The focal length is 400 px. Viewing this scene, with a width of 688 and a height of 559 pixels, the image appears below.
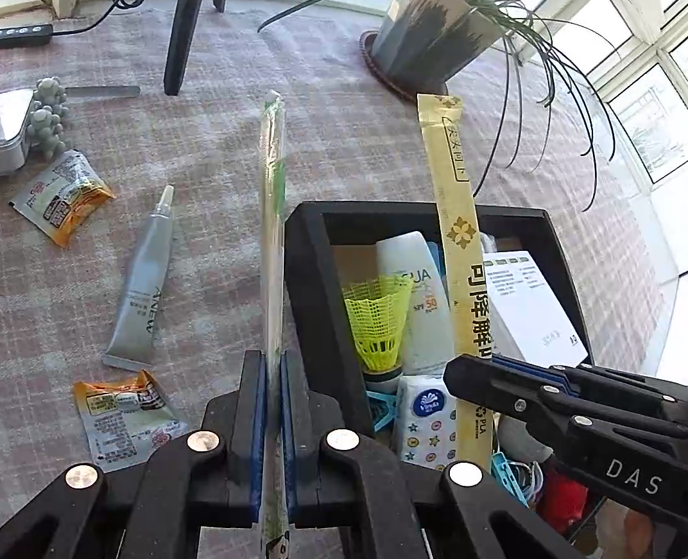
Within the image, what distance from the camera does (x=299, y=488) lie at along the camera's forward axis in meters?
0.069

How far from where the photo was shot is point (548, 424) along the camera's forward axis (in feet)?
0.385

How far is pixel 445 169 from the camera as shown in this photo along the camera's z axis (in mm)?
170

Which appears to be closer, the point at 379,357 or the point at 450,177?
the point at 450,177

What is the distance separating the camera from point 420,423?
23.2 centimetres

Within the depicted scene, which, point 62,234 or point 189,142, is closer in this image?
point 62,234

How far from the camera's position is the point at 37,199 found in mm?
191

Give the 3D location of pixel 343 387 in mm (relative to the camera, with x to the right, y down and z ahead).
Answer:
(1, 62, 222)

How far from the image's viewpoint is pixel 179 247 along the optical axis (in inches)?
9.60

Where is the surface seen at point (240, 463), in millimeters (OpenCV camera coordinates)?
(-20, 39, 74)

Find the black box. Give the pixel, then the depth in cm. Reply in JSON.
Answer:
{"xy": [313, 286], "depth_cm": 24.3}

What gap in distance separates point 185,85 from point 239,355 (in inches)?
9.01

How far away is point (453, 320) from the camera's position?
171 mm

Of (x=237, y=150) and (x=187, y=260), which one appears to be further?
(x=237, y=150)

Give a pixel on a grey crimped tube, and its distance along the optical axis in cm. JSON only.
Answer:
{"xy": [146, 286], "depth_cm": 21.4}

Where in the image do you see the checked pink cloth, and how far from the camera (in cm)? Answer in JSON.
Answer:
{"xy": [345, 158], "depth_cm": 34.6}

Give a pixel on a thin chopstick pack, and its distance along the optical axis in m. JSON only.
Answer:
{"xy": [273, 235], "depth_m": 0.125}

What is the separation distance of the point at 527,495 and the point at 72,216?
424 mm

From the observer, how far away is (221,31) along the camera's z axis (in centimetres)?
33.1

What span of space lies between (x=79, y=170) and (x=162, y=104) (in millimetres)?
97

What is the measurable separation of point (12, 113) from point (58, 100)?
0.037 metres
